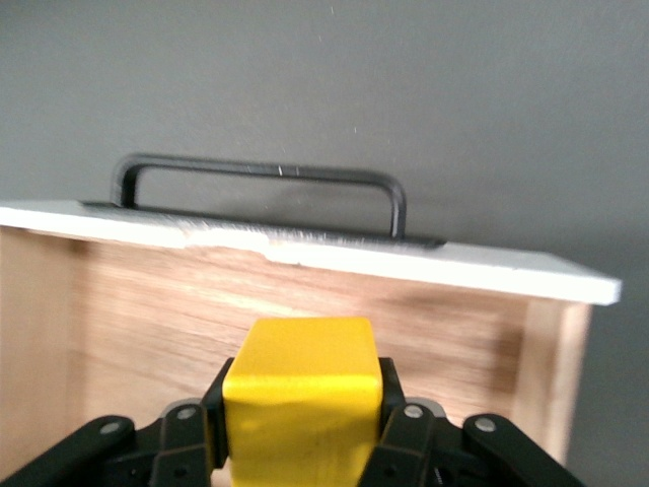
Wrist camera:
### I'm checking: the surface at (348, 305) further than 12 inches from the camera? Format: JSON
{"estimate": false}

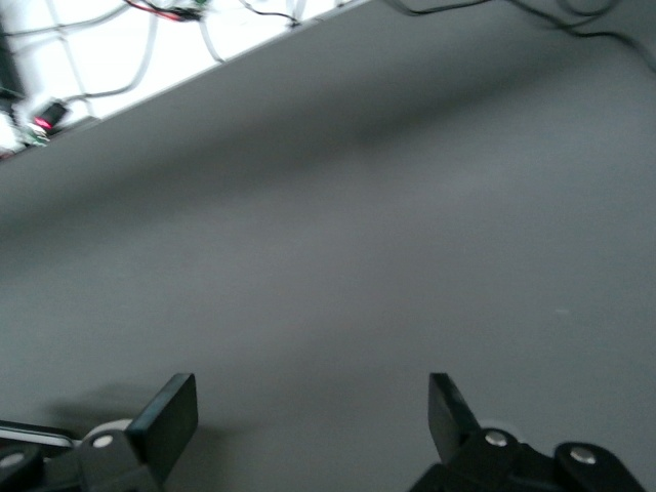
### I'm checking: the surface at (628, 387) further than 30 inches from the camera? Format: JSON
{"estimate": false}

